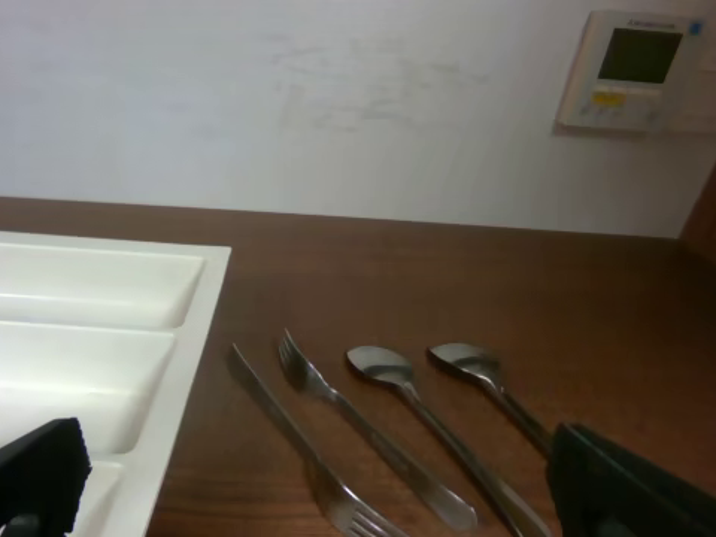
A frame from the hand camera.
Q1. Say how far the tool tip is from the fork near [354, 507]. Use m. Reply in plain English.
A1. That's about 0.205 metres.

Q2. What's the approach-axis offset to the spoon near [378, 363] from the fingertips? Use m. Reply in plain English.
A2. 0.243 metres or so.

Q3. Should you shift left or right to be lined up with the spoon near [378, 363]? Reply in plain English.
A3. Right, that's it.

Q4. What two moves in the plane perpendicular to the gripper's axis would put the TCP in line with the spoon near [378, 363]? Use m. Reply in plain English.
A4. It's 0.050 metres to the right and 0.156 metres down.

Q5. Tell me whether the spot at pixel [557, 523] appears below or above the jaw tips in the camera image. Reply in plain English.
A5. In the camera image, the spot at pixel [557, 523] is below the jaw tips.

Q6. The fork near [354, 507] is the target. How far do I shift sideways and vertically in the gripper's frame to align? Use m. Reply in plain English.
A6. The in-plane displacement from the gripper axis to the fork near [354, 507] amounts to 0.023 metres to the right and 0.165 metres down.

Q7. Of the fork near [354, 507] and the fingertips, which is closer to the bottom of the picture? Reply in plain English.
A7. The fork near [354, 507] is nearer the bottom of the picture than the fingertips.

